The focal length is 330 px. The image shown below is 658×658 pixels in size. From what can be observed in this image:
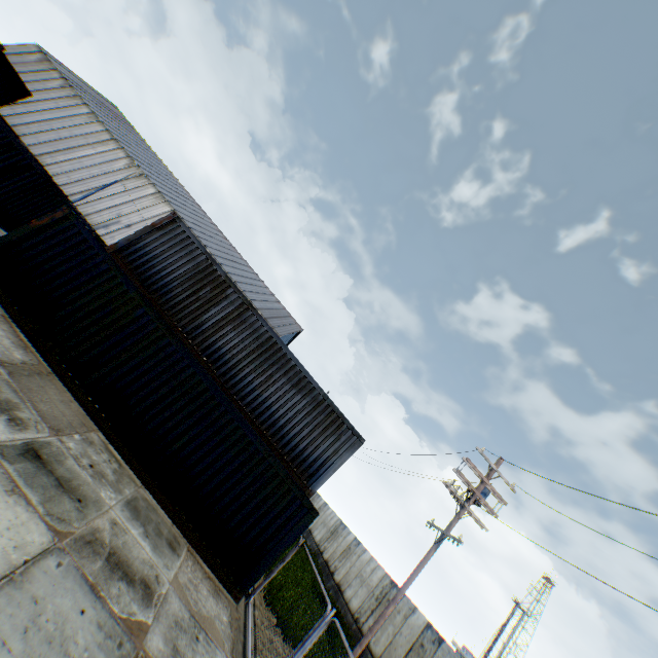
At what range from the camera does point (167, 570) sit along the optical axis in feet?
22.9

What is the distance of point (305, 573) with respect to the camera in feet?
59.0

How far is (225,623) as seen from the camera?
751 cm

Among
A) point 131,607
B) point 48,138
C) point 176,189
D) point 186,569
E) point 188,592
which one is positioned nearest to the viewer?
point 131,607

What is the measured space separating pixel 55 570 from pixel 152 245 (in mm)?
11331

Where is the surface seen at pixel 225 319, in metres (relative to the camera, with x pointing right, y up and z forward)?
(-4.10, 0.39, 13.06)

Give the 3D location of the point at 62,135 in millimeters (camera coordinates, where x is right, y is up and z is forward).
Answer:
(-30765, 22348, 37938)

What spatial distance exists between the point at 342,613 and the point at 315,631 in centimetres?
1711

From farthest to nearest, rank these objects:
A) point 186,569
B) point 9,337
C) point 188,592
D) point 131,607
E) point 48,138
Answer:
point 48,138 → point 9,337 → point 186,569 → point 188,592 → point 131,607

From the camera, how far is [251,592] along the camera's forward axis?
30.8 ft

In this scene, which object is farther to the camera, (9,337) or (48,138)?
(48,138)

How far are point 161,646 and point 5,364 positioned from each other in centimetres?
646

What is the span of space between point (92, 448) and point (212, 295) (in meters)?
6.83

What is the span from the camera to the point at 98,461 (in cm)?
772

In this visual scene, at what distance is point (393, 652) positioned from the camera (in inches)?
588

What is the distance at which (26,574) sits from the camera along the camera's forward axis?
4.14 m

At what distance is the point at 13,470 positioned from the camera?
5.21m

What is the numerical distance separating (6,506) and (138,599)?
2.65 metres

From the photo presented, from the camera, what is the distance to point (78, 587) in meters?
4.69

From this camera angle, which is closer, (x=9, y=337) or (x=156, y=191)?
(x=9, y=337)

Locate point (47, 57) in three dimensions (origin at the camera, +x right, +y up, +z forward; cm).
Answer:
(-3512, 3397, 4109)

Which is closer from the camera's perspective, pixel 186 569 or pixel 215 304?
pixel 186 569

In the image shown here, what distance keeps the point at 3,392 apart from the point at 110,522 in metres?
3.30
